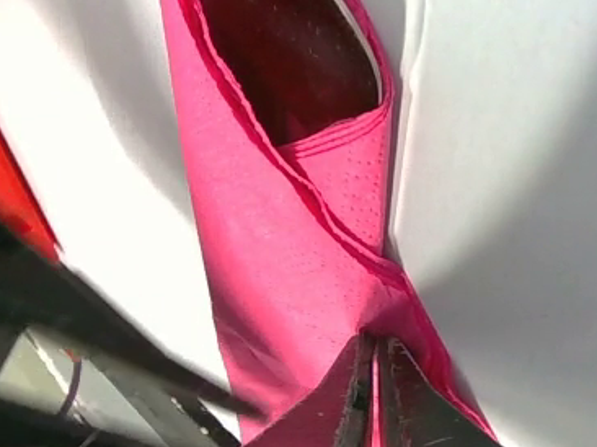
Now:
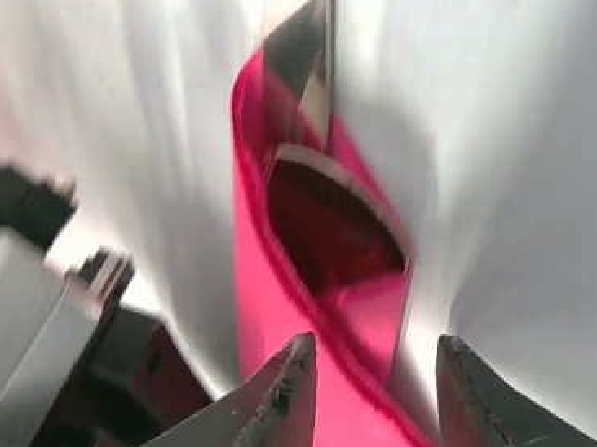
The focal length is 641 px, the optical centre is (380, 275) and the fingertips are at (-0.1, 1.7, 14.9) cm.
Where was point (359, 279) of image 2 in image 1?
[330, 122]
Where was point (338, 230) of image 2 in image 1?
[294, 41]
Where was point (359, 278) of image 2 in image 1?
[330, 119]
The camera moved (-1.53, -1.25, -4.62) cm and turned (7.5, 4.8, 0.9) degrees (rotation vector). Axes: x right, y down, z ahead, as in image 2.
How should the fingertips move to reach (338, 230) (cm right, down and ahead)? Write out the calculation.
Same point in image 1: (294, 41)
Lens distortion: small
Corrected for the turn = (294, 41) rotated by (-7.5, -4.8, -0.9) degrees = (240, 131)
Shift in y = 131 - 230 = -99 px
Pixels from centre = 131 - 275 = -144 px
Depth = (focal length * move down - pixels from centre * move ahead) / shift = (641 * (-1.25) - (-144) * (-4.62)) / (-99) = (-801.25 - 665.28) / (-99) = -1466.53 / (-99) = 14.8 cm
Right of the camera = (x - centre x) * depth / focal length = (338 - 380) * 14.8 / 641 = -1.0 cm
Down from the camera = (y - centre y) * depth / focal length = (230 - 275) * 14.8 / 641 = -1.0 cm
Offset = (right, down, depth) - fingertips = (-1.0, -1.0, 14.8) - (-0.1, 1.7, 14.9) = (-0.9, -2.7, -0.1) cm
Would closing now pinch that exact spot? no
